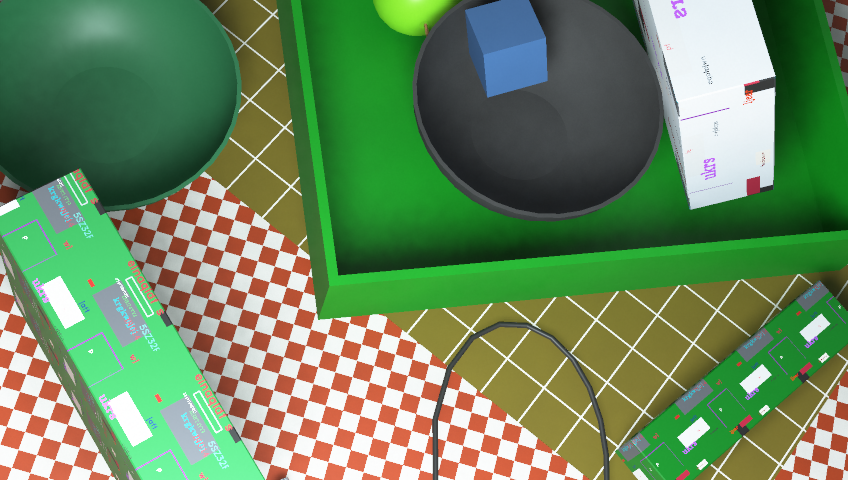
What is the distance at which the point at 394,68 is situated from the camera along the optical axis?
1087 mm

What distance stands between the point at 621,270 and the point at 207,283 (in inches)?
11.40

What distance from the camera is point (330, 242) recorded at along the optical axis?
95.3 centimetres

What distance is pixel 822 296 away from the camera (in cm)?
104.1

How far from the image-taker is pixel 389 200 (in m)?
1.049

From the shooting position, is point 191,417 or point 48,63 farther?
point 48,63

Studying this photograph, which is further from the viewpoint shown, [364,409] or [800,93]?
[800,93]

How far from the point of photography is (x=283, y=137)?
105.5 cm

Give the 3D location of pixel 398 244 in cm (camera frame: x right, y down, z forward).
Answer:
(-1.8, 0.3, 103.8)

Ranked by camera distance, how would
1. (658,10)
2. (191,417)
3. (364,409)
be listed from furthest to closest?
1. (364,409)
2. (658,10)
3. (191,417)

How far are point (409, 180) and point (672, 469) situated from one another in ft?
0.917

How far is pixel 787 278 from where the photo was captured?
42.70 inches

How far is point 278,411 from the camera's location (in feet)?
3.229

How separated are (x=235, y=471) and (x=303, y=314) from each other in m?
0.233

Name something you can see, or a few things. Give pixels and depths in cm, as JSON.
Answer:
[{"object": "bowl", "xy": [546, 125], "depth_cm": 108.7}]

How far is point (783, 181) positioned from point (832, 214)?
47 millimetres

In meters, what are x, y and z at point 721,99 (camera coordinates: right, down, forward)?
(0.188, -0.089, 0.911)

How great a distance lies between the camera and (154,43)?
1.050m
